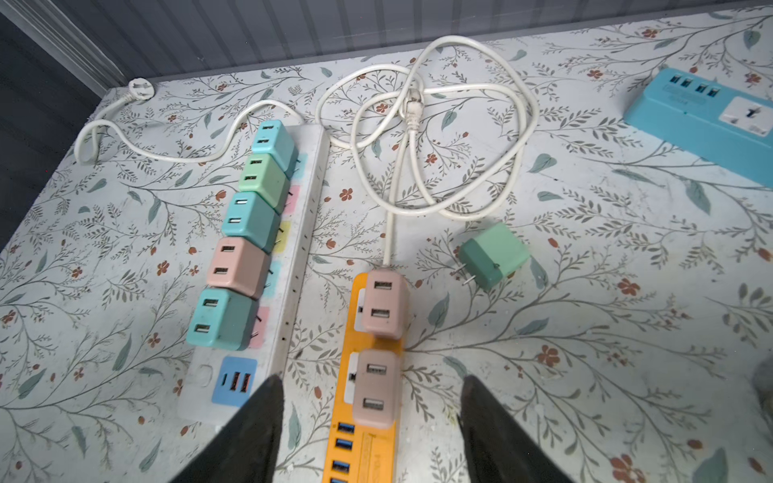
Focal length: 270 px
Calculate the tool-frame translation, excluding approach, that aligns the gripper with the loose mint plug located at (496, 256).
Right: 4.1 inches and down: 1.2 inches.
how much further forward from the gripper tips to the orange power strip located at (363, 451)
1.9 inches.
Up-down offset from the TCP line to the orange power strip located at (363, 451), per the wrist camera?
Down: 5.0 inches.
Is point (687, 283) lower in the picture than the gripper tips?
No.
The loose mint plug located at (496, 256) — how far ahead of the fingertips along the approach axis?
5.6 inches.
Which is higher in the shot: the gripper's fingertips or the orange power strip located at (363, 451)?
The gripper's fingertips.
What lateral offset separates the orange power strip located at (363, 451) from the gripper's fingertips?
Left: 0.3 inches.
